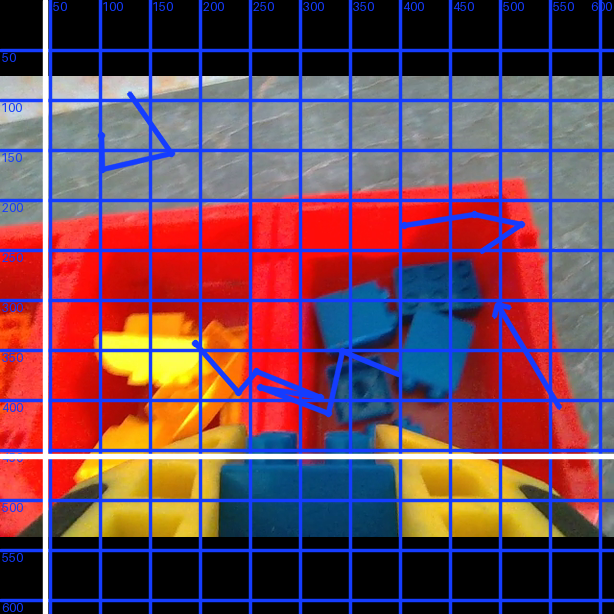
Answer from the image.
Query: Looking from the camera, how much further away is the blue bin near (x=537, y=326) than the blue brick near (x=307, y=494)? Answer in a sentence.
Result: Along the optical axis, the blue bin near (x=537, y=326) lies beyond the blue brick near (x=307, y=494) by 8.4 cm.
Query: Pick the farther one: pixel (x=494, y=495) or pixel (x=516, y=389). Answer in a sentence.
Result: Of the pair pixel (x=494, y=495) and pixel (x=516, y=389), the one farther out is pixel (x=516, y=389).
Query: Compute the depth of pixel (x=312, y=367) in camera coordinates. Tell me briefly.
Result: The distance between the lens and pixel (x=312, y=367) is 21.5 cm.
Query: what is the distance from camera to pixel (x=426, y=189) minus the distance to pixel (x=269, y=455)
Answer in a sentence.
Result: How much farther pixel (x=426, y=189) is than pixel (x=269, y=455) from the camera: 11.1 cm.
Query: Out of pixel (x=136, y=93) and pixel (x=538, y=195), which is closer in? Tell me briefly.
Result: Depth-wise, of pixel (x=136, y=93) and pixel (x=538, y=195), the nearer is pixel (x=538, y=195).
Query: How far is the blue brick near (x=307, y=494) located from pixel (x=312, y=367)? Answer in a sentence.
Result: The real-world distance between the blue brick near (x=307, y=494) and pixel (x=312, y=367) is approximately 14.8 cm.
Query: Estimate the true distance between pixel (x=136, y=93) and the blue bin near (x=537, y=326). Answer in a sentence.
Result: The distance of pixel (x=136, y=93) from the blue bin near (x=537, y=326) is about 42.6 cm.
